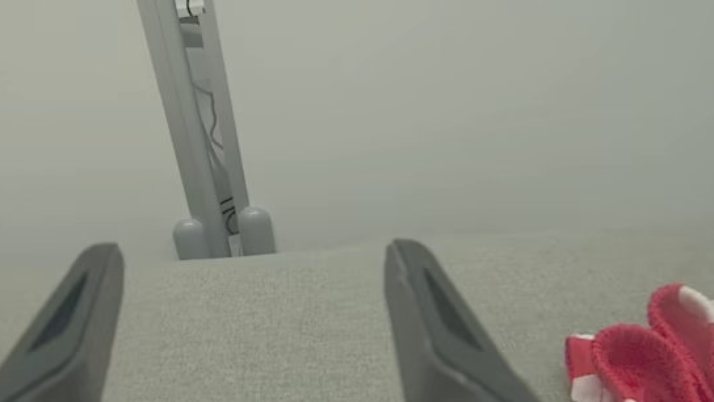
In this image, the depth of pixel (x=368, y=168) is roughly 72.2 cm.
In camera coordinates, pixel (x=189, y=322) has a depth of 36.1 cm.
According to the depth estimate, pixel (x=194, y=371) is 32.1 cm from the camera.
